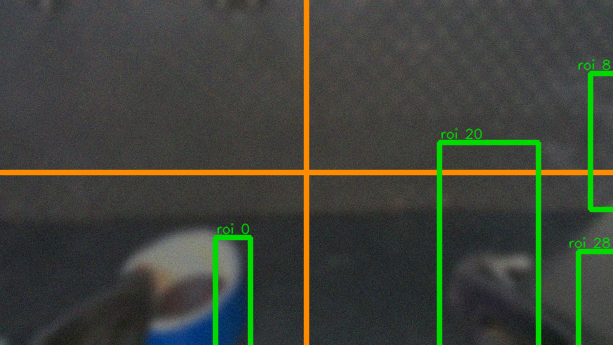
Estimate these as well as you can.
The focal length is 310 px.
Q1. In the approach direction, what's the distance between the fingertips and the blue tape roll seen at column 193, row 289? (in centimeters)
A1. 12.1

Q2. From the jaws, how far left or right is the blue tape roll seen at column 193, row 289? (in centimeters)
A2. 10.1 to the left

